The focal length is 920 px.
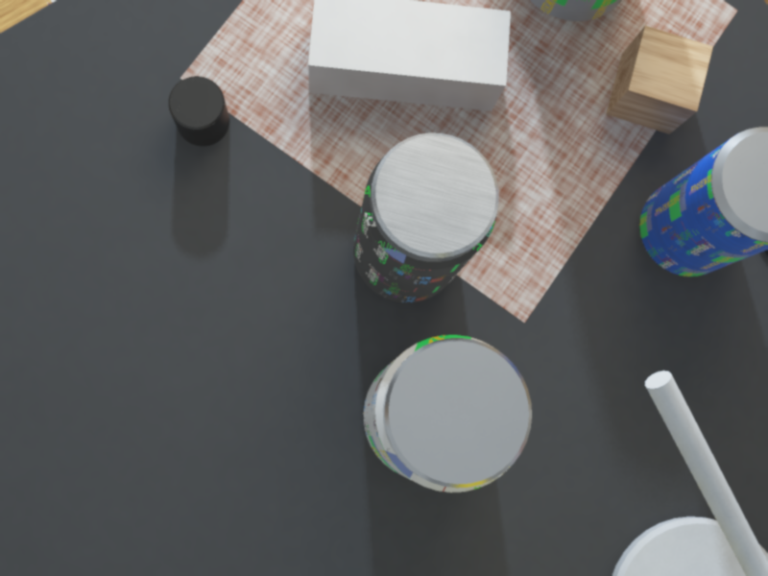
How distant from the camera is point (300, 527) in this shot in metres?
0.577

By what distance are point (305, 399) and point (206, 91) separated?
20.5 centimetres

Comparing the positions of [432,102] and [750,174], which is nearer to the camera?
[750,174]

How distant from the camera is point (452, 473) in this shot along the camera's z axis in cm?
45.4

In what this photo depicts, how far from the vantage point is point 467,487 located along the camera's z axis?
0.455m

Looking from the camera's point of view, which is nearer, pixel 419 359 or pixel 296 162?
pixel 419 359

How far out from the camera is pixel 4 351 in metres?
0.579

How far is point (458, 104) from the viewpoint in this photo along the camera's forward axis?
2.035 ft

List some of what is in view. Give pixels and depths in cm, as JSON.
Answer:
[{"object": "cylinder", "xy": [199, 110], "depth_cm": 57.4}, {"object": "jar", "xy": [423, 216], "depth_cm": 45.7}]

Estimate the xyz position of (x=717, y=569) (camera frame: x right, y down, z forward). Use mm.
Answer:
(210, 178, 579)

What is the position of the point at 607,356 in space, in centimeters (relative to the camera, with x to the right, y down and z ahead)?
(14.8, 4.5, 60.9)

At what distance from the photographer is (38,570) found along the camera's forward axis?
561 mm

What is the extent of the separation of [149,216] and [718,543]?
42.1 centimetres

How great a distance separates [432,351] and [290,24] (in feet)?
0.927

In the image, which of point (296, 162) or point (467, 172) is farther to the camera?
point (296, 162)

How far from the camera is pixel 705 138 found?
63.8 centimetres

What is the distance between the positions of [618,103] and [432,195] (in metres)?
0.216

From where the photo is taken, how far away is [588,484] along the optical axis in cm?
59.5
